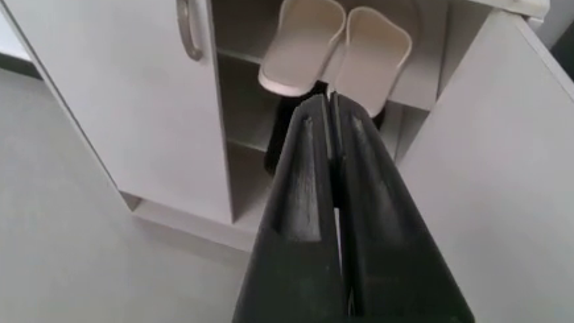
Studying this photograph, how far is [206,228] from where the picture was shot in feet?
3.679

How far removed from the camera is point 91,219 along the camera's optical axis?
3.765 feet

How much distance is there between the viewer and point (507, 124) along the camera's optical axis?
387mm

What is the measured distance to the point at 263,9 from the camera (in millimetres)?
644

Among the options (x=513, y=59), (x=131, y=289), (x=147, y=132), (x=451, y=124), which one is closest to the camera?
(x=513, y=59)

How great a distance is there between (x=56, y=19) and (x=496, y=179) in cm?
53.7

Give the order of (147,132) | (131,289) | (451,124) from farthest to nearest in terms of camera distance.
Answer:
(131,289) > (147,132) > (451,124)

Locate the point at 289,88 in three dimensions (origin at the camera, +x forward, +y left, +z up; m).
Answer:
(0.564, -0.003, 0.095)

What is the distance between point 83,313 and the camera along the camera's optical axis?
104.9 cm

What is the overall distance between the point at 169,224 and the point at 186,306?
0.664 feet

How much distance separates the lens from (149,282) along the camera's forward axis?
108.8cm

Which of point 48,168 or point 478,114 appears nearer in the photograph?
point 478,114

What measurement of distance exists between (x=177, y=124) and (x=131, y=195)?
1.557ft

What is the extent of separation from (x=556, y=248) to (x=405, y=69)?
34.4 centimetres

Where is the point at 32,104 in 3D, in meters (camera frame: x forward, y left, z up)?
(1.280, 0.744, 0.167)

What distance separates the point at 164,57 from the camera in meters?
0.541

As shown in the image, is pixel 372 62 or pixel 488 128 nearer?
pixel 488 128

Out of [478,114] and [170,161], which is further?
[170,161]

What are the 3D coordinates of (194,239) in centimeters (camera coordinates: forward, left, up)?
(113.9, 23.6, -19.7)

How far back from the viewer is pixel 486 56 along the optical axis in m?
0.399

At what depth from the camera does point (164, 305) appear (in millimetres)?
1068

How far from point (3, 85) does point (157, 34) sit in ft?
3.469

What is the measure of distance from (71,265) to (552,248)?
3.484ft
